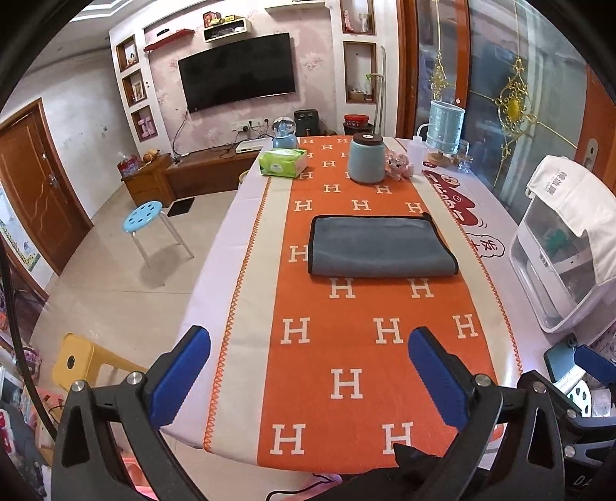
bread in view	No
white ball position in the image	No white ball visible
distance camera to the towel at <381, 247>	46.6 centimetres
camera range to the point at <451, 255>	41.5 centimetres
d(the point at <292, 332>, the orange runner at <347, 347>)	9.1 centimetres
